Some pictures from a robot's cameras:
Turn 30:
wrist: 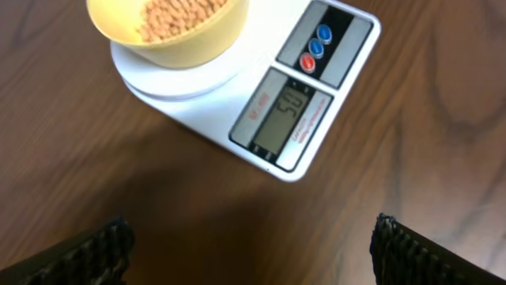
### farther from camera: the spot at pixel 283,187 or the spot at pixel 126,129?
the spot at pixel 126,129

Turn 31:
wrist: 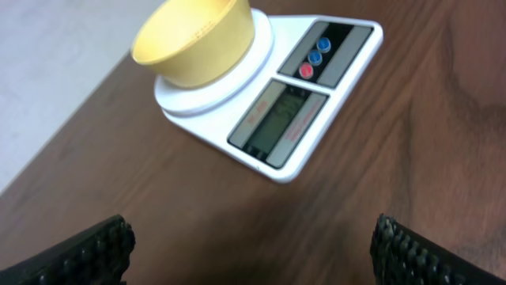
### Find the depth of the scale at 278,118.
0.20 metres

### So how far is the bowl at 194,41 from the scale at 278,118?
0.08 metres

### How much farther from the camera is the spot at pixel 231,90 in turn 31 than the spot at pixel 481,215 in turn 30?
0.06 metres

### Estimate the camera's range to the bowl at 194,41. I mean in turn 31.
0.19 metres

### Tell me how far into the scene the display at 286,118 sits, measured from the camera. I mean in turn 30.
0.19 metres

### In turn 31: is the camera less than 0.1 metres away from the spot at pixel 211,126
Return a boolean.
false

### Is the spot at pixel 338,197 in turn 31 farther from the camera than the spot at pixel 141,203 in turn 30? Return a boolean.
false

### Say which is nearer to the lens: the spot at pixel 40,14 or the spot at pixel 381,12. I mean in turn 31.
the spot at pixel 381,12

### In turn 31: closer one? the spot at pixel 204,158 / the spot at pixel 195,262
the spot at pixel 195,262

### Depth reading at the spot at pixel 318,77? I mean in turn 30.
0.20 metres

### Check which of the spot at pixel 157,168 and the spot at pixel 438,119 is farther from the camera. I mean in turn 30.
the spot at pixel 157,168

